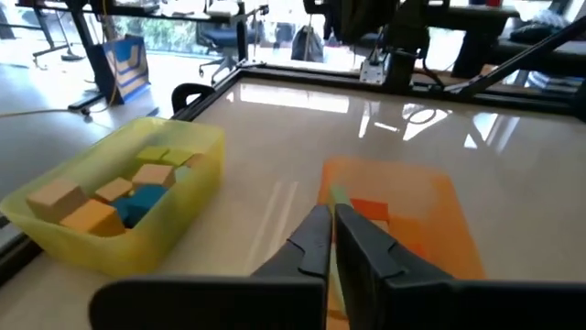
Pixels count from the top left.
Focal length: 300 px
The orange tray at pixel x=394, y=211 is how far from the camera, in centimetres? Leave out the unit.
34.2
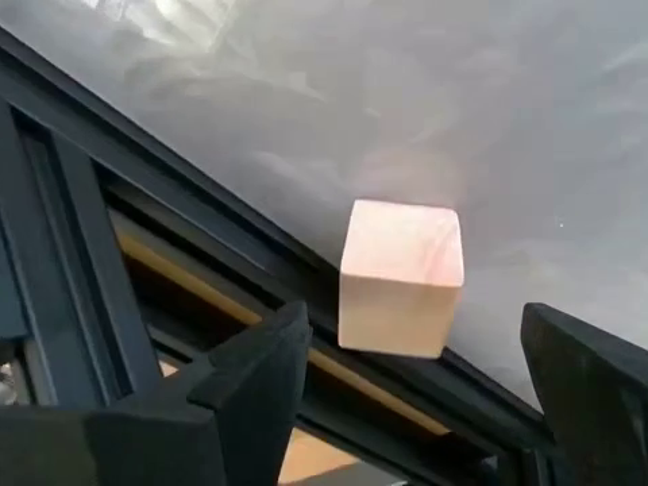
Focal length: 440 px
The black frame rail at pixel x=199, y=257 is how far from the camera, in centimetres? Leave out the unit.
13.4
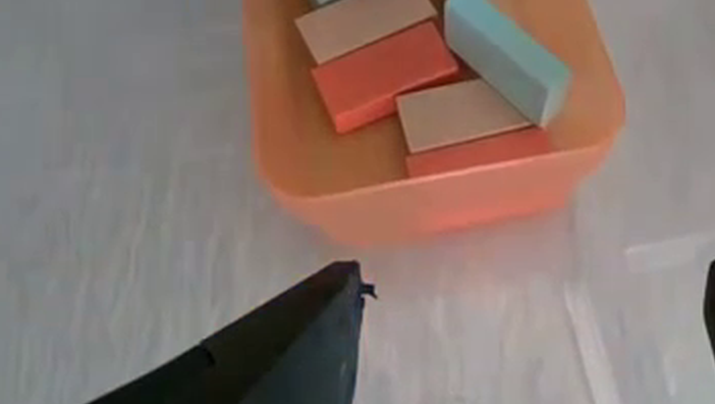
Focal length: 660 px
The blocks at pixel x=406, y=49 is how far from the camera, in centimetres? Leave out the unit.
29.4
